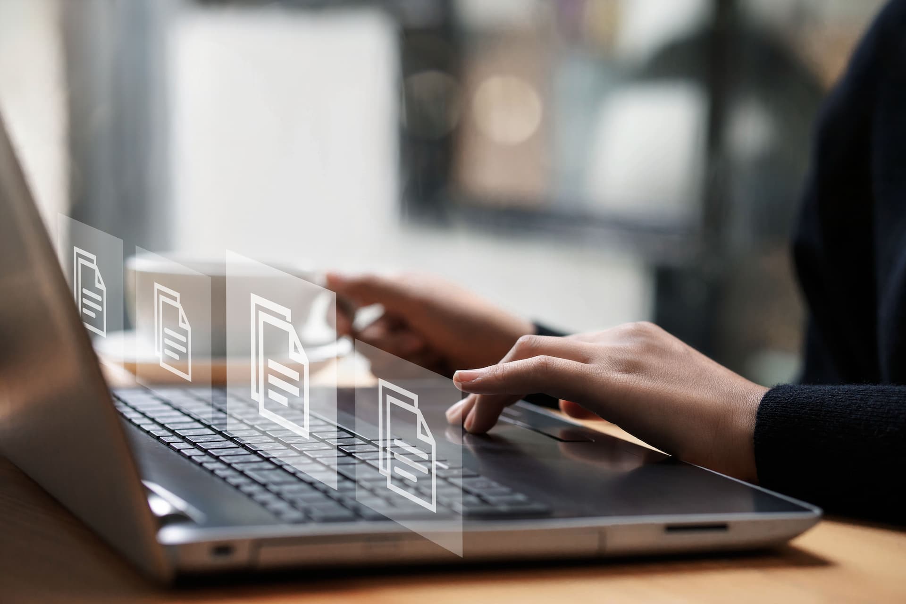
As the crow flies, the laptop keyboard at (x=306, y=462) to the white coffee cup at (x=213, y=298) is 269 mm.
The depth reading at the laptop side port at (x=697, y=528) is 471 mm.
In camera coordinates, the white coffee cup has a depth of 740 mm.
